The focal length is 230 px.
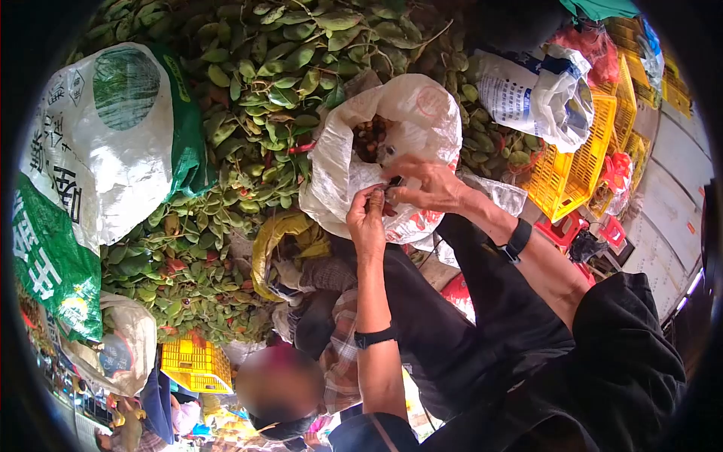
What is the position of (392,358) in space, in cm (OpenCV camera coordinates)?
(3.9, 19.0, 32.7)

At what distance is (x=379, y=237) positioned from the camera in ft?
1.163

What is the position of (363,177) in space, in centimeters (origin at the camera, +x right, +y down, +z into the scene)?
(-0.9, -13.2, 49.9)

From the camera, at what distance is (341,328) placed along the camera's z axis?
22.79 inches

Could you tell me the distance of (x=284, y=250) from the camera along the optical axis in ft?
2.897

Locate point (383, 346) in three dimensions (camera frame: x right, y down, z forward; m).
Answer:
(0.023, 0.166, 0.324)

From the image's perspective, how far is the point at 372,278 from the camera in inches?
13.69

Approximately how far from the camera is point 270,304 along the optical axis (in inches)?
45.45

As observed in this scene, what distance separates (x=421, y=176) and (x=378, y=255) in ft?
0.438

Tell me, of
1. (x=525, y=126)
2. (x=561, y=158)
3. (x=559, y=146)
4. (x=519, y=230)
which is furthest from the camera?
(x=561, y=158)

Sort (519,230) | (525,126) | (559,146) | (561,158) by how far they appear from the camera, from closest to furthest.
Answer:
(519,230), (559,146), (525,126), (561,158)

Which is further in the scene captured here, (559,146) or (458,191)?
(559,146)

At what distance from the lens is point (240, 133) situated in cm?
49.4

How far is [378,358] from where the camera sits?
315 millimetres

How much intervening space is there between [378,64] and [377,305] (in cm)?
53.8

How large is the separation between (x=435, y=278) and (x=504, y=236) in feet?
3.841

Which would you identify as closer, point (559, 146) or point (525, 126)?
point (559, 146)

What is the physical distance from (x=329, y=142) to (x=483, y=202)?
29.2 centimetres

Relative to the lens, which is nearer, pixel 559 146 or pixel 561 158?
pixel 559 146

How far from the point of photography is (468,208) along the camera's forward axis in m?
0.298

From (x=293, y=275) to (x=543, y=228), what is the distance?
166.2cm

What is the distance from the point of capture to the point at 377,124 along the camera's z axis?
563mm

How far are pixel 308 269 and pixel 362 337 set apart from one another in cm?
50.7
